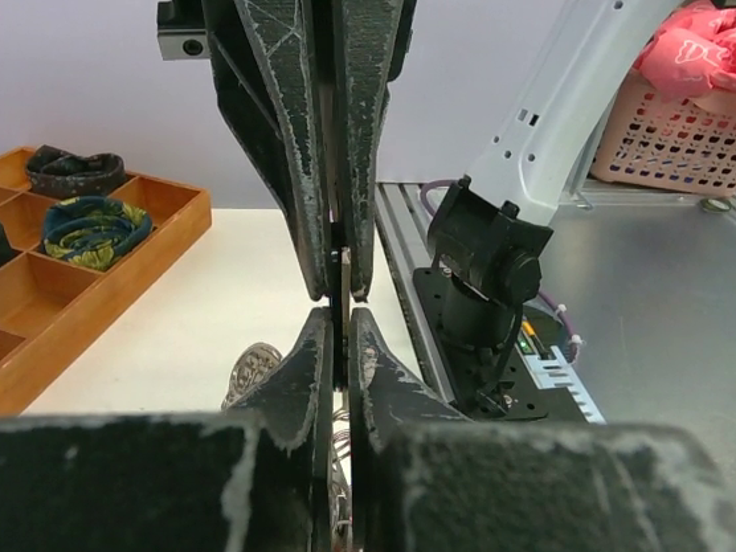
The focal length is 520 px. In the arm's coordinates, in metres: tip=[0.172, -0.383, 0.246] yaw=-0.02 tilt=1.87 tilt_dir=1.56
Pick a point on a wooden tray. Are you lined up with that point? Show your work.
Wooden tray: at (3, 338)
Going straight down, the gripper lands at: (342, 317)
Offset right in the picture ~ -0.253 m
Offset up in the picture ~ 0.176 m (measured in the arm's xy plane; from this camera angle, the point appears below the landing spot)
Picture right, in the arm's axes = (cos(yaw), sin(yaw)) = (cos(-0.02), sin(-0.02)) = (1.000, -0.020)
Picture up, in the arm's axes = (-sin(yaw), cos(yaw)) = (0.020, 1.000)
Move = offset right * picture right + offset up * picture up = -0.253 * (1.000, -0.020) + 0.176 * (0.020, 1.000) = (-0.249, 0.181) m
Target = tip + move = (0.172, -0.383) + (-0.249, 0.181) = (-0.077, -0.202) m
Length of the move = sqrt((-0.249)**2 + 0.181**2) = 0.308 m
Lined up (within 0.02 m)? 0.308 >= 0.02, so no
